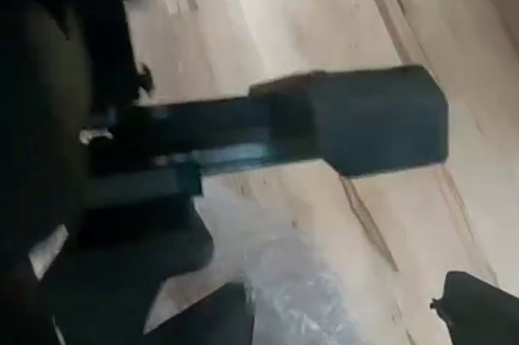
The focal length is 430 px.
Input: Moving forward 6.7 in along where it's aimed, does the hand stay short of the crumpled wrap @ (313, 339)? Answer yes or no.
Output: no
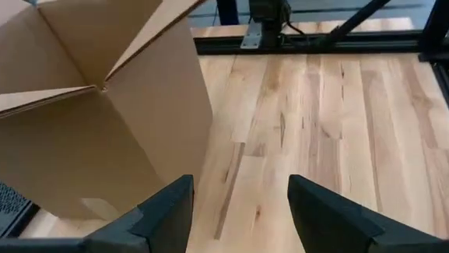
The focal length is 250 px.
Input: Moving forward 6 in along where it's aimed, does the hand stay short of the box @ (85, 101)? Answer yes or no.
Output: no
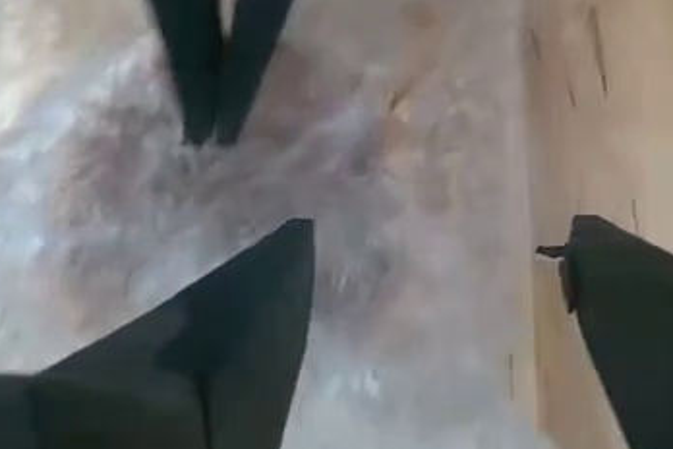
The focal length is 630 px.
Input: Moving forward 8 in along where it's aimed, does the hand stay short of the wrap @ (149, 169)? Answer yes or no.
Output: no
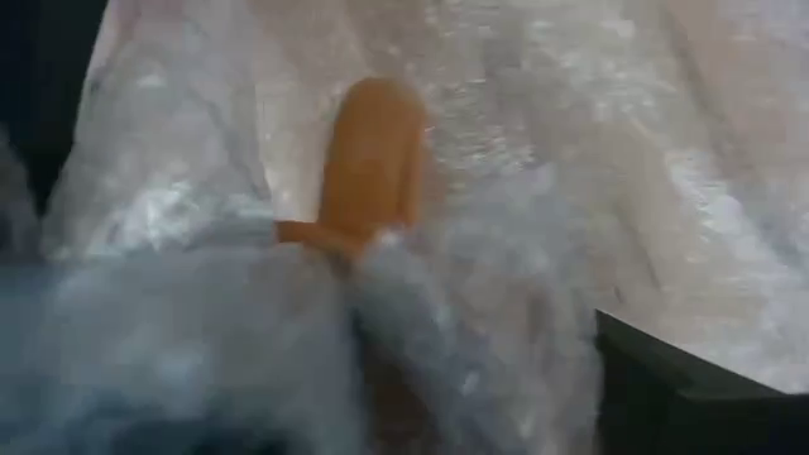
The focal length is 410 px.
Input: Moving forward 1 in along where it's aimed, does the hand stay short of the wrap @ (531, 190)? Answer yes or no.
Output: yes
